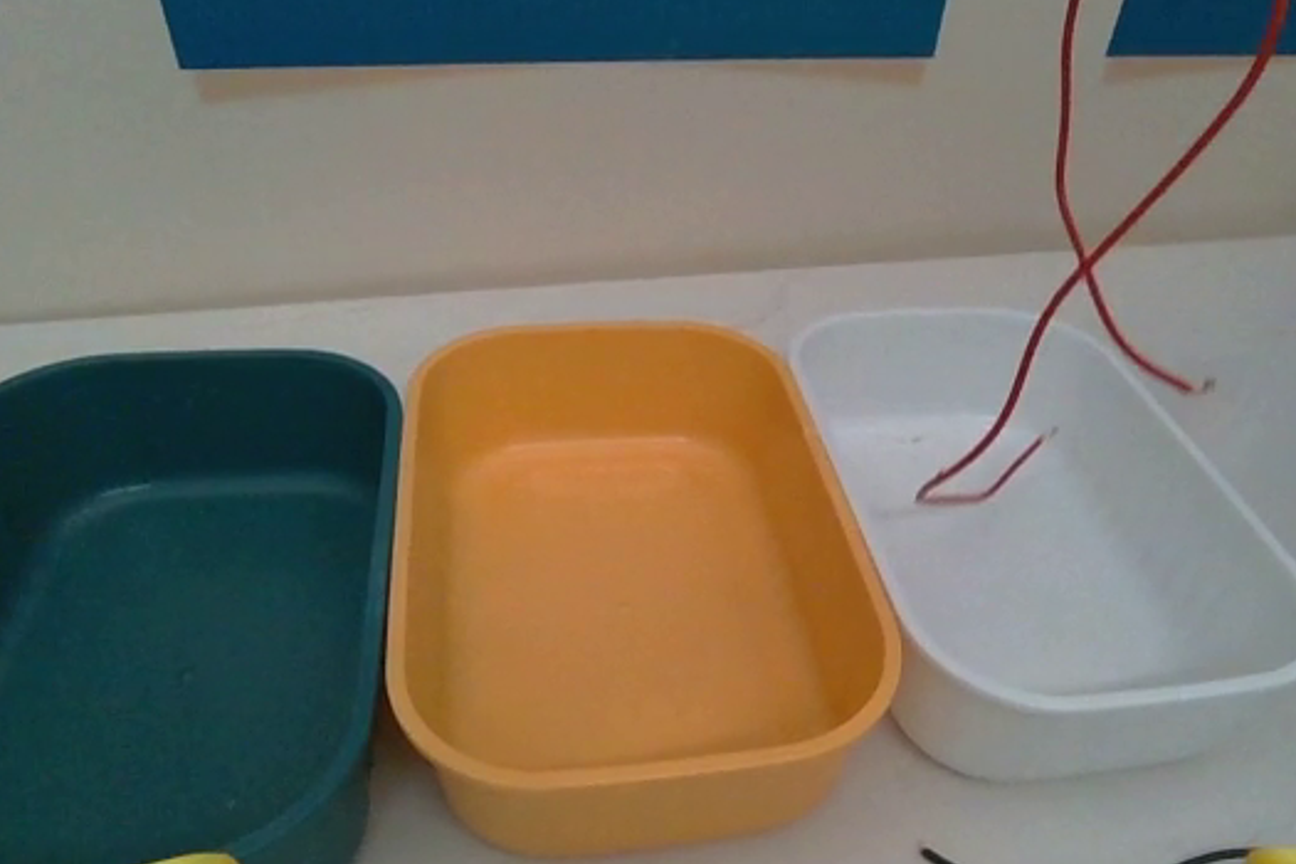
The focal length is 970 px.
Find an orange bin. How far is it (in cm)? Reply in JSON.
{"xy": [643, 635], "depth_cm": 39.5}
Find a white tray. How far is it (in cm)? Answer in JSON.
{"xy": [1114, 598], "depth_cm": 43.3}
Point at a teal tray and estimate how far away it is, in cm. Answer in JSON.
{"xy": [166, 524], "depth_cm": 41.7}
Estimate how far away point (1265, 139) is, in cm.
70.2
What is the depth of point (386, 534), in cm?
33.5
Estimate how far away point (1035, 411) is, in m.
0.508
